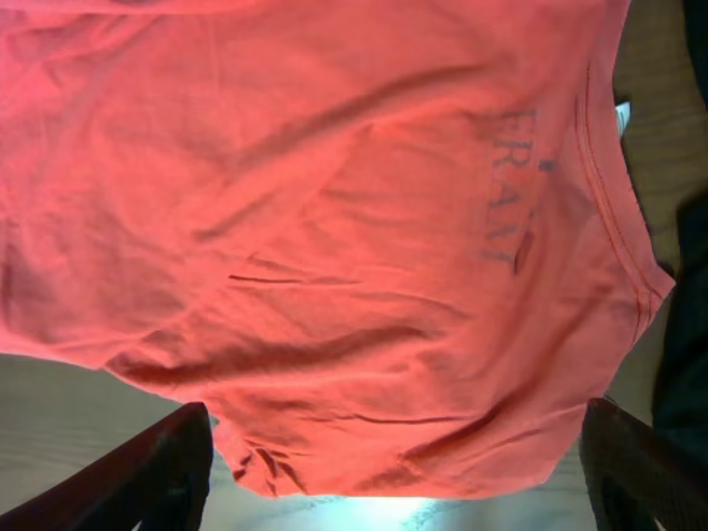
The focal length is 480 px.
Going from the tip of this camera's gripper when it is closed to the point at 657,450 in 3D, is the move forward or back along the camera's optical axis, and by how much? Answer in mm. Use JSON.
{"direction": "back", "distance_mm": 27}

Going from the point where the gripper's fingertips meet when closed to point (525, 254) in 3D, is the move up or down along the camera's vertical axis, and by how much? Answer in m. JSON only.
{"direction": "up", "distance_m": 0.042}

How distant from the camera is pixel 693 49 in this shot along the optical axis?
0.829ft

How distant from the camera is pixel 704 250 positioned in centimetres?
26.8

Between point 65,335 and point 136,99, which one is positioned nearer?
point 136,99

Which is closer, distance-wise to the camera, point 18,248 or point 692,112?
point 692,112

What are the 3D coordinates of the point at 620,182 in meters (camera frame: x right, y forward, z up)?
(0.164, 0.280, 0.051)

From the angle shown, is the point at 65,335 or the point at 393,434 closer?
the point at 393,434

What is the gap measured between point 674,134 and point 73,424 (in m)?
0.500

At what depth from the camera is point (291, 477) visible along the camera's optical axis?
1.235 ft

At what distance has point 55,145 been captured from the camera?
0.365m

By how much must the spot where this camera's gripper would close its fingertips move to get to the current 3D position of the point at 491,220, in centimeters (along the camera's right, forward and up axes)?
(8.2, 20.9, 6.3)

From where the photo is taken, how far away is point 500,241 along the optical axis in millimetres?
305

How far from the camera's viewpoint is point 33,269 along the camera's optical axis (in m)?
0.394

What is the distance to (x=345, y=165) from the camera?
31.8 centimetres

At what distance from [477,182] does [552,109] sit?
0.203 feet

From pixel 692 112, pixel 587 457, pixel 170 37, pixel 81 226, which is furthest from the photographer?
pixel 81 226

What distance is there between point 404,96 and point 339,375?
199 millimetres

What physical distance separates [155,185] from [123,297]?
93 mm

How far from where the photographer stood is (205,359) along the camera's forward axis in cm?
37.6

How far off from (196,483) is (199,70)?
0.985 feet

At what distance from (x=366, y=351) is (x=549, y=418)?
13.6 centimetres

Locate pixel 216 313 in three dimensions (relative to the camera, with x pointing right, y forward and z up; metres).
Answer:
(-0.102, 0.366, -0.036)

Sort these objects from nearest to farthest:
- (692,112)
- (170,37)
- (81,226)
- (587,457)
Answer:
(587,457)
(692,112)
(170,37)
(81,226)

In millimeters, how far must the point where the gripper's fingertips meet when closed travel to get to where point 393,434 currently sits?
271

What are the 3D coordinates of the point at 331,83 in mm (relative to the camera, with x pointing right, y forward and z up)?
(-14, 308, 117)

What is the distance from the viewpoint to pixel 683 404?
0.286 m
